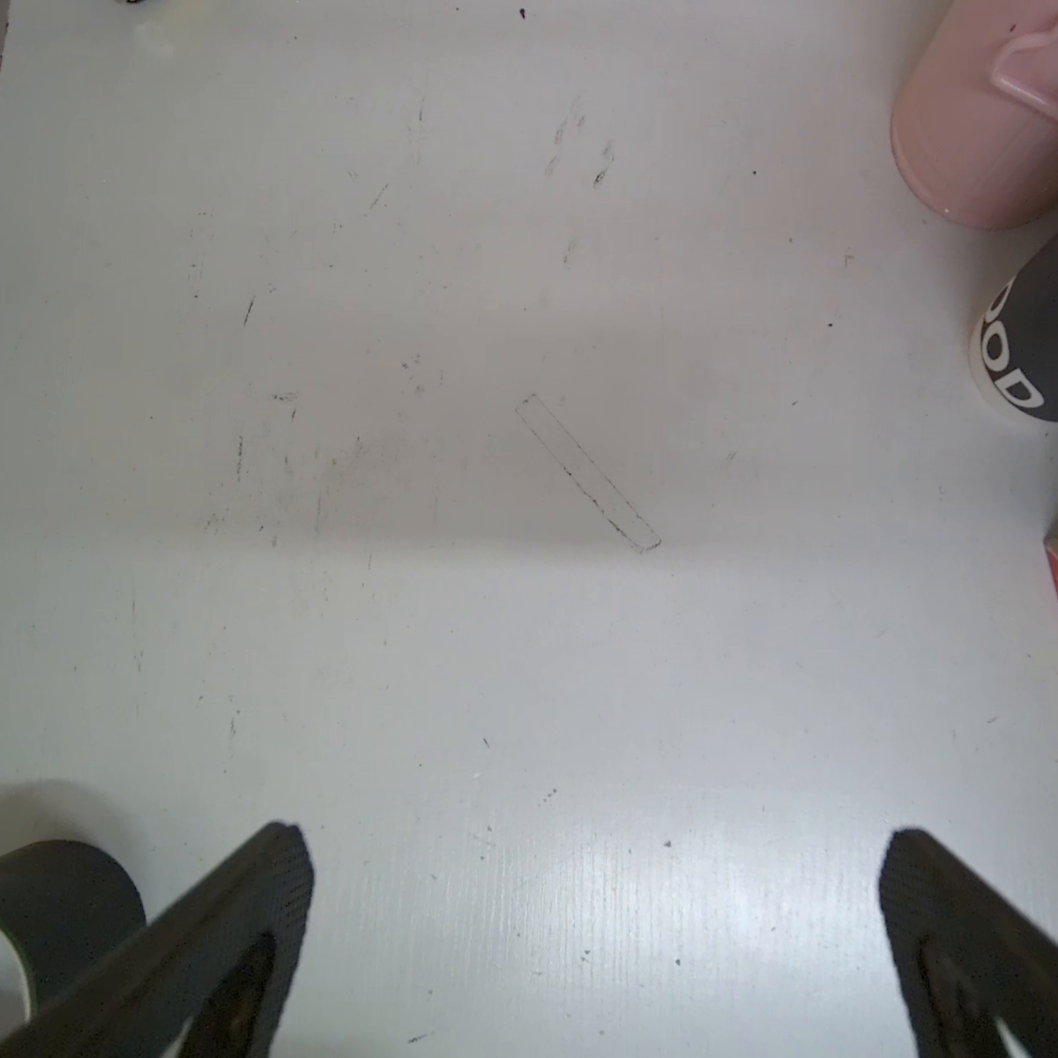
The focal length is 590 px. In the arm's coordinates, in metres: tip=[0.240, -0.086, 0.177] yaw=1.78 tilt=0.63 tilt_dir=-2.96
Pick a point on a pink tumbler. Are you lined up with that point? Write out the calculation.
Pink tumbler: pixel (1041, 82)
Where the gripper would land if lowered straight down: (587, 716)
Gap right in the picture ≈ 0.165 m
Gap up in the picture ≈ 0.219 m
Picture right, in the arm's axes = (cos(yaw), sin(yaw)) = (cos(1.78), sin(1.78)) = (-0.208, 0.978)
Picture up, in the arm's axes = (-sin(yaw), cos(yaw)) = (-0.978, -0.208)
Move = gap right * picture right + gap up * picture up = 0.165 * (-0.208, 0.978) + 0.219 * (-0.978, -0.208) = (-0.249, 0.116) m
Goal = tip + move = (0.240, -0.086) + (-0.249, 0.116) = (-0.009, 0.030) m
Length of the move = sqrt((-0.249)^2 + 0.116^2) = 0.275 m
Lined up (within 0.02 m)? 0.275 >= 0.02, so no
